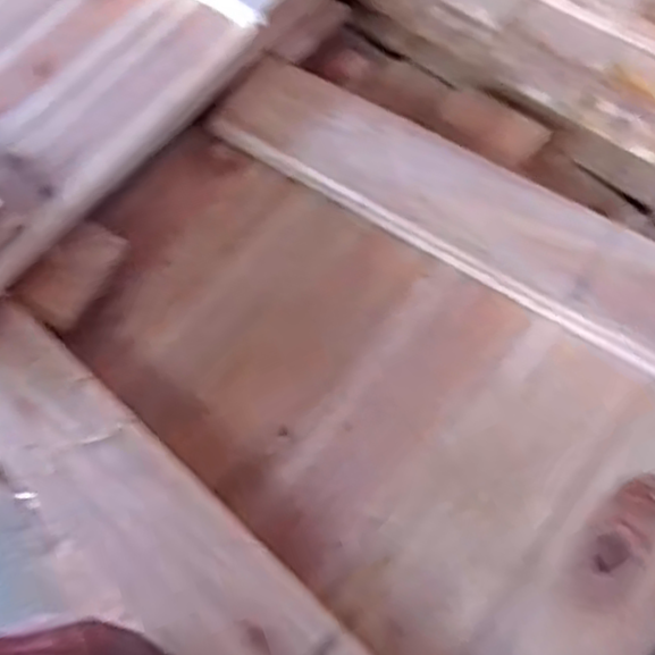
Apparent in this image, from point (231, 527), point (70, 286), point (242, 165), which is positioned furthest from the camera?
point (242, 165)

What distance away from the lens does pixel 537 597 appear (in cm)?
56.5

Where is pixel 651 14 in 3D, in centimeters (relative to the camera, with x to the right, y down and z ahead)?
(21.9, -21.3, 53.9)

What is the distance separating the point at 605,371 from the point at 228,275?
0.283 m

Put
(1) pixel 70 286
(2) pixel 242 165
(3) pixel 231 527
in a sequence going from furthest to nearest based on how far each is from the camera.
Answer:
(2) pixel 242 165, (1) pixel 70 286, (3) pixel 231 527

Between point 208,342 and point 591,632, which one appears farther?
point 208,342

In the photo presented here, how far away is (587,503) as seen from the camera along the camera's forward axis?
58.1 cm

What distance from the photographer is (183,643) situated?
0.534 m

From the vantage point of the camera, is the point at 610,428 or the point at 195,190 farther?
the point at 195,190

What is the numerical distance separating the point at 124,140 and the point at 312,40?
202mm

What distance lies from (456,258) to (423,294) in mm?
37

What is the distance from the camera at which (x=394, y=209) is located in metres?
0.643

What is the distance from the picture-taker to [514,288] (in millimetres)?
618

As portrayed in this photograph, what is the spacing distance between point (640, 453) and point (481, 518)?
0.379ft

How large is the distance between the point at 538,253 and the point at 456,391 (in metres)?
0.117

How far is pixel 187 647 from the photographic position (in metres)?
0.533

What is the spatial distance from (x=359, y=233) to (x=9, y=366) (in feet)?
0.928

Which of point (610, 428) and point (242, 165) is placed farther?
point (242, 165)

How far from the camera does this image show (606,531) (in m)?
0.575

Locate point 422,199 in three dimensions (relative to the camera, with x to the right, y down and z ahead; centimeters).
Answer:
(7.4, -10.3, 63.9)

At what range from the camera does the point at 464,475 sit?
0.592 metres

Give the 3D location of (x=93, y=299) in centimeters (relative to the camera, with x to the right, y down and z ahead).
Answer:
(-18.4, -2.4, 63.4)

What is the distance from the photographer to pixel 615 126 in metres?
0.646
